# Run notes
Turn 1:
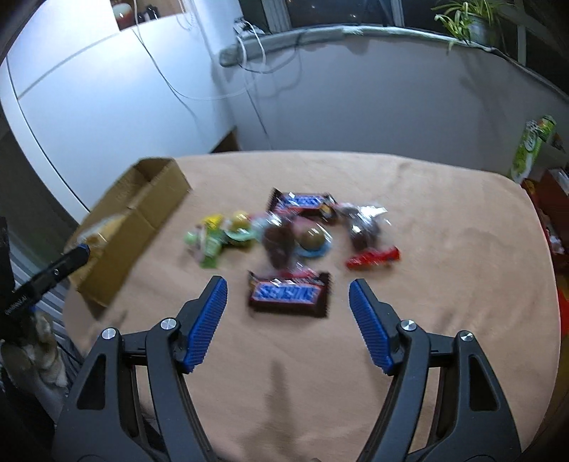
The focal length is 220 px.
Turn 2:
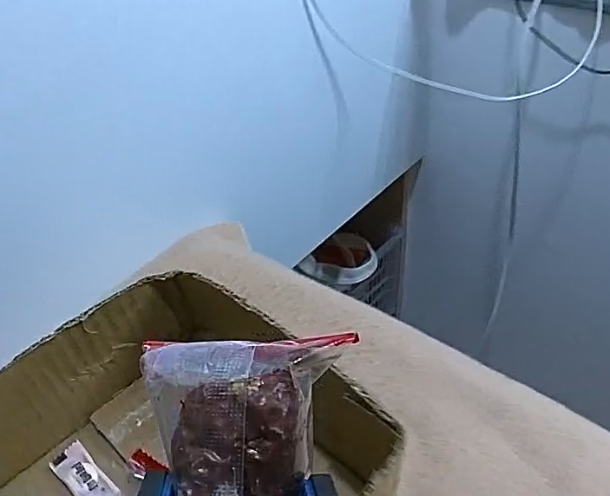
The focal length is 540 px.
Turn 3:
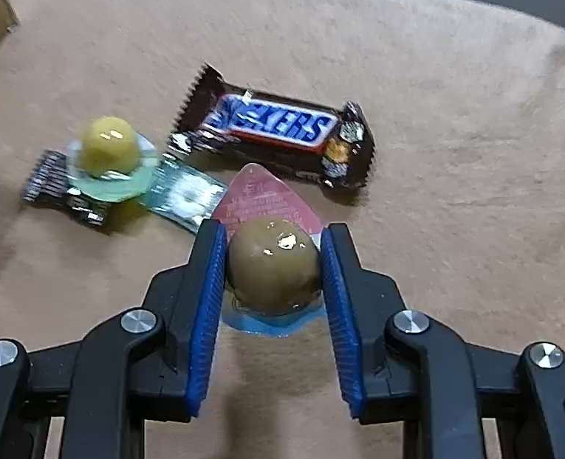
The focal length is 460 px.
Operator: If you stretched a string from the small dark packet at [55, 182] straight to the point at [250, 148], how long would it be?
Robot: Approximately 90 mm.
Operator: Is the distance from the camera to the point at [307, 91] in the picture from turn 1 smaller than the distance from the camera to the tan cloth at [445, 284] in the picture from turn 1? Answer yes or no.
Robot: No.
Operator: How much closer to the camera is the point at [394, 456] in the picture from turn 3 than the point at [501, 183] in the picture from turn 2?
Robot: 529 mm.
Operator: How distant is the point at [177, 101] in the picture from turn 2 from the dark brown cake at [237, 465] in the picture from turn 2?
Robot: Approximately 319 mm.
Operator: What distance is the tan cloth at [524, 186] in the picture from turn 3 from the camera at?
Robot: Approximately 174 mm.
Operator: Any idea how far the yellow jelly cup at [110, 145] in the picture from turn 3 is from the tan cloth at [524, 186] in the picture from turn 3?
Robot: Approximately 175 mm.
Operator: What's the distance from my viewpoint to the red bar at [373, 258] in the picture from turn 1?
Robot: Approximately 192 mm.
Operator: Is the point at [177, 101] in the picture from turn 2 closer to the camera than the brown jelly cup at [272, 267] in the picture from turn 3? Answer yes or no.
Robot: No.
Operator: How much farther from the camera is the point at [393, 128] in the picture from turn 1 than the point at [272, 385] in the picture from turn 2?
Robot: 487 mm.
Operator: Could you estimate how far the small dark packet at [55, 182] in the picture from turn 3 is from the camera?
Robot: Approximately 185 mm.
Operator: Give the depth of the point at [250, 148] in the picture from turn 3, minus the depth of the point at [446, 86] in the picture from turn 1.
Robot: -227 mm.
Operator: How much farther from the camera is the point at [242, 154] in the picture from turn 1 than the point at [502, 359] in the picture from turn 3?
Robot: 301 mm.
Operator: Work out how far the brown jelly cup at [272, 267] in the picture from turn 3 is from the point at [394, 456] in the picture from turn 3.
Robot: Approximately 85 mm.
